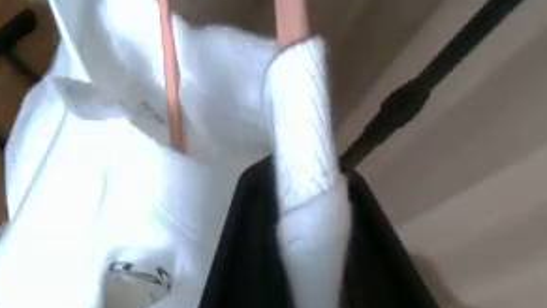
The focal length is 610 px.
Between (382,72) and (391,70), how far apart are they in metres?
0.020

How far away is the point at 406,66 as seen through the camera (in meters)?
0.919

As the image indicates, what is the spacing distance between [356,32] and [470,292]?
584 mm

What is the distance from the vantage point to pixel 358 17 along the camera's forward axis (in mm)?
920

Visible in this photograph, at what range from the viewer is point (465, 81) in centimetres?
87.2

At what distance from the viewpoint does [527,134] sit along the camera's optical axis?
0.858 m

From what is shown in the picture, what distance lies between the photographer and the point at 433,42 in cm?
85.9

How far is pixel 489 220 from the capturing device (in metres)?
1.017

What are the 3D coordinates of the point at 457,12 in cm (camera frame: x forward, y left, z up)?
(80.1, -23.7, 18.0)

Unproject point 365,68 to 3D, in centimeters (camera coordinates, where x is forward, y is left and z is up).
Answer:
(97.6, -14.6, 13.3)

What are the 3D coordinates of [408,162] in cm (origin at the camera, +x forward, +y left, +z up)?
(105.9, -23.5, -1.7)

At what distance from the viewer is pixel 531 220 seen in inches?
37.67

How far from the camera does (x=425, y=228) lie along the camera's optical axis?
3.776 ft

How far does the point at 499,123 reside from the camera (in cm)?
88.0
